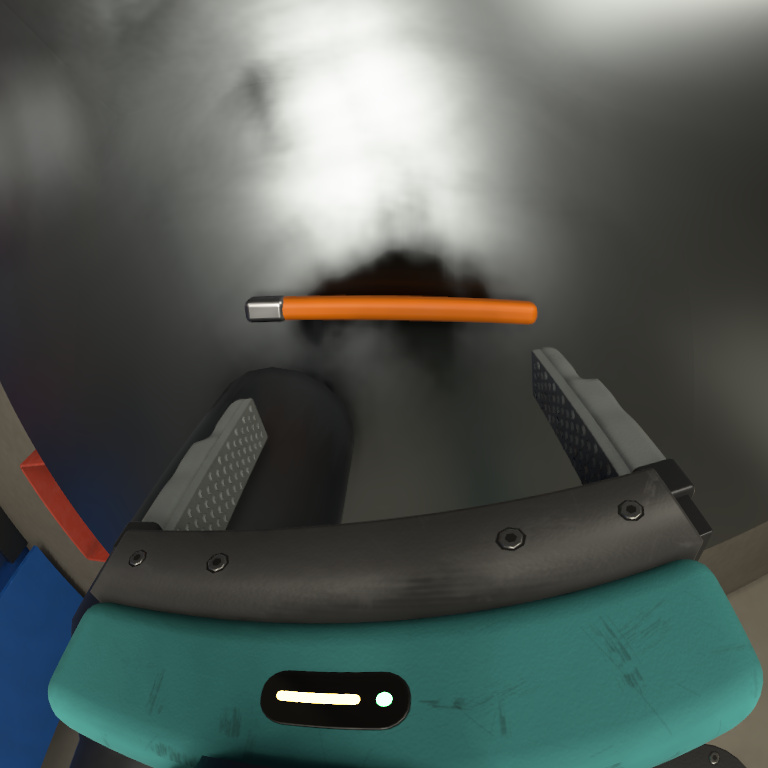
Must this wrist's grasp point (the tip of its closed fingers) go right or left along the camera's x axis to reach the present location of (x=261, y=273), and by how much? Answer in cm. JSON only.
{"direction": "left", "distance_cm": 7.4}

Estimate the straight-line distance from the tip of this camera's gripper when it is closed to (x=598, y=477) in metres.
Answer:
0.09

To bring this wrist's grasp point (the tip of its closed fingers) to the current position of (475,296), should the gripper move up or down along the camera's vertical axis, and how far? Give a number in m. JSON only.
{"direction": "up", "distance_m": 0.055}

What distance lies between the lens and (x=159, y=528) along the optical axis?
0.09 meters

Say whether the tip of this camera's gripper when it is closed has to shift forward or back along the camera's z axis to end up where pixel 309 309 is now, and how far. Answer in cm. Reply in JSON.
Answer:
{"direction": "forward", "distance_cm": 5.9}

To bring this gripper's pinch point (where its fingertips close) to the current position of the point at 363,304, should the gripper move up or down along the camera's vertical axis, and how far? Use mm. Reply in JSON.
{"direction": "up", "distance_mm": 48}

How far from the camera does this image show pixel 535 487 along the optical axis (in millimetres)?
282

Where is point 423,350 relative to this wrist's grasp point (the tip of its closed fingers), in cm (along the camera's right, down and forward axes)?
(2.1, -2.5, 8.2)

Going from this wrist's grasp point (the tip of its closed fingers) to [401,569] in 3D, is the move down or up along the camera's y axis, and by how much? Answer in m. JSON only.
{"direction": "down", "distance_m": 0.023}

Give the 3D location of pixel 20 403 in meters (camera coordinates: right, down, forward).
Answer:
(-0.355, 0.019, 0.270)

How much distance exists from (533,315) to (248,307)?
6.31 inches

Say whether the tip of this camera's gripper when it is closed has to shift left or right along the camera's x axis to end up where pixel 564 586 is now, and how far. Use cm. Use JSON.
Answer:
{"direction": "right", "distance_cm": 2.2}

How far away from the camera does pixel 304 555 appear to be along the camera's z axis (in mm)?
61

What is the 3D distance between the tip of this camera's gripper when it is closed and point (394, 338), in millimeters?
85

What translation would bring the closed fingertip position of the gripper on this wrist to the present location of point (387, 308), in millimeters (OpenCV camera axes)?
(-1, -45, 57)

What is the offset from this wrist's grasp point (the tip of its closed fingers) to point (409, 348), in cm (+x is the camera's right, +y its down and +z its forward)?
(1.2, -2.6, 8.2)

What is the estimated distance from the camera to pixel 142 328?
0.764 feet

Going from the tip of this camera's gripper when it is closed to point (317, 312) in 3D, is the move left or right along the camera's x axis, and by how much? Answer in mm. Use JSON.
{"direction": "left", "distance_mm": 39}
